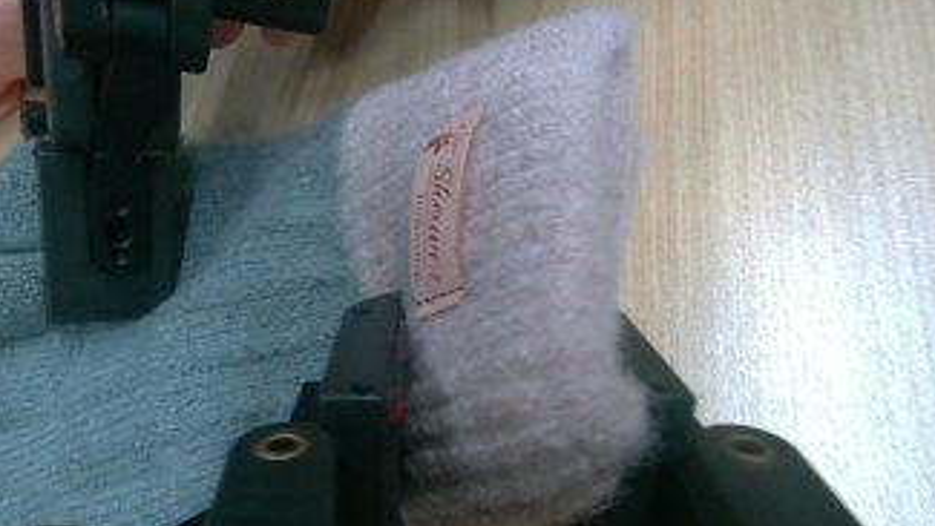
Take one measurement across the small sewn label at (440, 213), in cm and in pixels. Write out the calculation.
Actual size ≈ 3.1 cm
Endpoints: (429, 315), (451, 118)
Size in the image = sqrt((451 - 429)^2 + (315 - 118)^2) = 198 px
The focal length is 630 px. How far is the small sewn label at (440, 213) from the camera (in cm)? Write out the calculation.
Depth = focal length * actual size / size in the image = 630 * 3.1 / 198 = 9.9 cm
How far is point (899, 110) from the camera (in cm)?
12.4
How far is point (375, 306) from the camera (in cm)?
9.8
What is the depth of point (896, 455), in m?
0.103
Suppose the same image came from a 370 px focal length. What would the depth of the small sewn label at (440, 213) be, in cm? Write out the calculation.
Depth = focal length * actual size / size in the image = 370 * 3.1 / 198 = 5.8 cm
